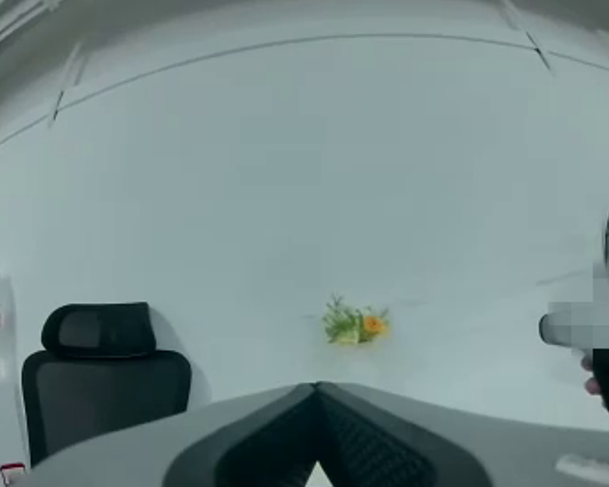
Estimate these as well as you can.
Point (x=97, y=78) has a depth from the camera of 106.0 centimetres.
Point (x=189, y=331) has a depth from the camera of 73.5 centimetres.
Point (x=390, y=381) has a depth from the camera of 66.3 centimetres.
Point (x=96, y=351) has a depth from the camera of 63.4 centimetres.
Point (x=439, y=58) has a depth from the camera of 92.8 centimetres.
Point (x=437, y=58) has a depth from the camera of 92.7 centimetres.
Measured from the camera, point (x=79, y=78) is 109.1 centimetres away.
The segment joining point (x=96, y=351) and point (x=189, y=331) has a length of 28.8 centimetres.
